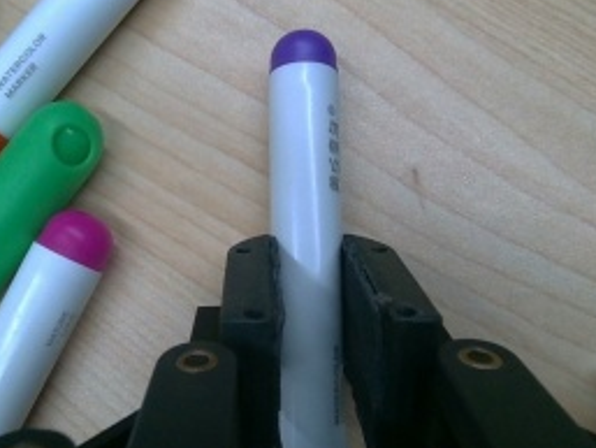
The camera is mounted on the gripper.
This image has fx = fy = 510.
From the camera, how far is the purple marker at column 304, row 172 (m)? Roughly is fine. Leave out the unit.
0.09

From the camera, how far is the spot at pixel column 59, row 140 (m)? Roughly is fine. Leave out the unit.
0.10

From the camera, how far is the spot at pixel column 413, row 360 (m)? Roughly is fine. Leave out the unit.
0.07

From the camera, how far is the spot at pixel column 96, row 344 (m)? Roughly is fine. Leave out the unit.
0.11

From the camera, how far is the spot at pixel column 66, row 124 (m)? Roughly is fine. Leave out the unit.
0.10

From the camera, how far is the spot at pixel column 86, row 91 (m)? Roughly is fine. Leave out the unit.
0.12

Give the depth of the spot at pixel column 402, row 182 relative to the camera. In m, please. Roughly is fine. Leave out the unit.
0.12

